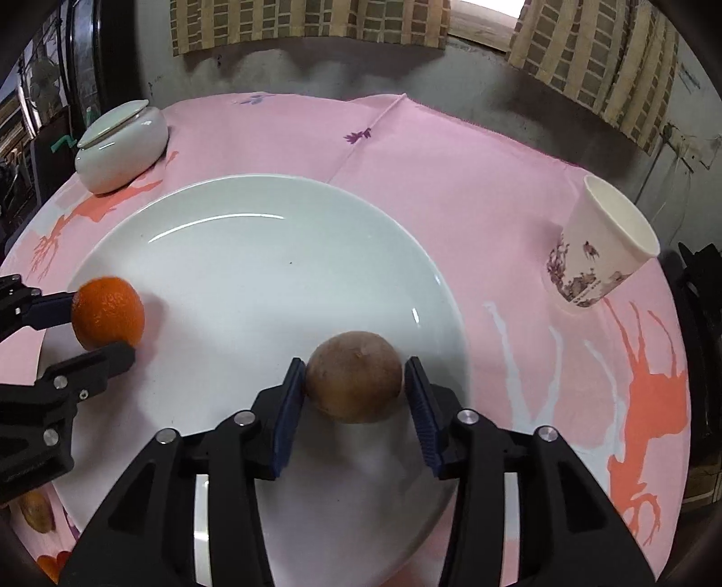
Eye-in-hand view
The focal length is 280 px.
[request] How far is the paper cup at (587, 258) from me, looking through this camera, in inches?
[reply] 5.0 in
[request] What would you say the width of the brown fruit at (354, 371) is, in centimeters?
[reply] 3.8 cm
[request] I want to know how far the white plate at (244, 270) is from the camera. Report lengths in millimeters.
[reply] 159 mm
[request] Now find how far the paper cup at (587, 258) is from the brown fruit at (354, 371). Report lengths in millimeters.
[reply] 155 mm
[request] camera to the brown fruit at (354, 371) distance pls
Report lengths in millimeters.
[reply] 100 mm
